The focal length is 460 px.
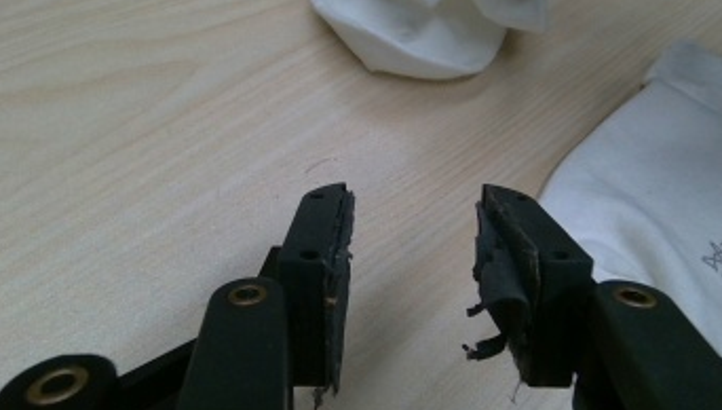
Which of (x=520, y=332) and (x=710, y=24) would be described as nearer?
(x=520, y=332)

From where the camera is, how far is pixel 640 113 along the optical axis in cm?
17.9

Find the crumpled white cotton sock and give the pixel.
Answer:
(425,11)

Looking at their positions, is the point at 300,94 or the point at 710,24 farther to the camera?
the point at 710,24

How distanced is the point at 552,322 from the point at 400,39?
0.133 m

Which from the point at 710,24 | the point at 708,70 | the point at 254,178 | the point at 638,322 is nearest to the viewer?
the point at 638,322

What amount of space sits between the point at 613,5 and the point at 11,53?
258mm

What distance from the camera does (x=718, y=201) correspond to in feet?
0.554

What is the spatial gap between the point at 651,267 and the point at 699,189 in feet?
0.155

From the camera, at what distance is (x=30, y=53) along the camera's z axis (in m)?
0.157

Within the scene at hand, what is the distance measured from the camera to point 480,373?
125 millimetres

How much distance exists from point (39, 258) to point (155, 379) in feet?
0.281

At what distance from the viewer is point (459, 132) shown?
0.167 meters

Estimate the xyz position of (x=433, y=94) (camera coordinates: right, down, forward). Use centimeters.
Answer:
(2.8, -4.3, 17.5)

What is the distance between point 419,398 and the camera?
0.120 meters

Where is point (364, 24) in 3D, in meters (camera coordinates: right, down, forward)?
(0.001, -0.069, 0.175)

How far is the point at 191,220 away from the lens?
0.135m

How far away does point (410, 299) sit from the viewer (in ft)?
0.437
